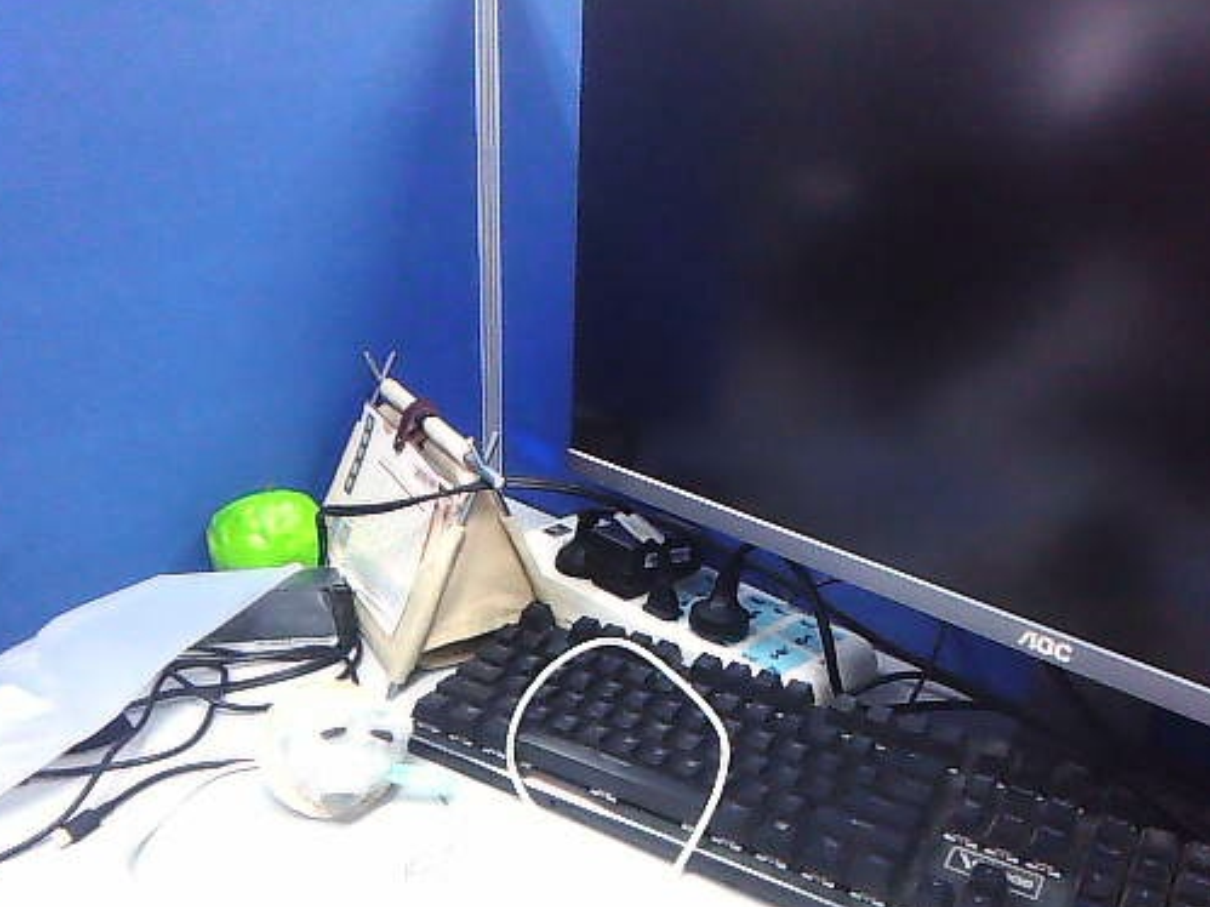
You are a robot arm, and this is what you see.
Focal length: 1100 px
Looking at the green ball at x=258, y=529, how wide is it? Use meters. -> about 0.052m
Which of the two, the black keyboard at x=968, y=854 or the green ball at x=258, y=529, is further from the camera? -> the green ball
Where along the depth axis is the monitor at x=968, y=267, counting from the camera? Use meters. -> about 0.473m
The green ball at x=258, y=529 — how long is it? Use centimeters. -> about 7.3cm
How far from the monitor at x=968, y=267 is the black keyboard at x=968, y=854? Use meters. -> about 0.269m
